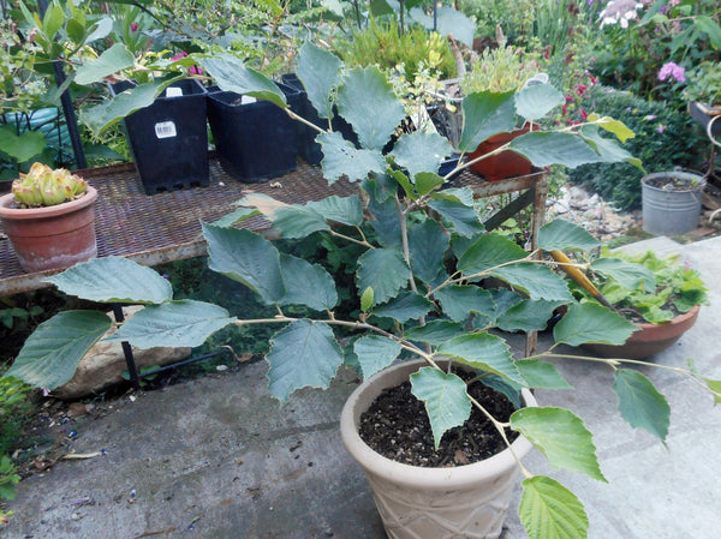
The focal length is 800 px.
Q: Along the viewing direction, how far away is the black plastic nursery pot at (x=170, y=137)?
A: The black plastic nursery pot at (x=170, y=137) sits about 1.59 m away.
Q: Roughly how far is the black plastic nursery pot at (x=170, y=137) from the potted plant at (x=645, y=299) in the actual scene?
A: 1.15 m
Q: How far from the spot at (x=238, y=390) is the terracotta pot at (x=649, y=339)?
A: Approximately 0.97 m.
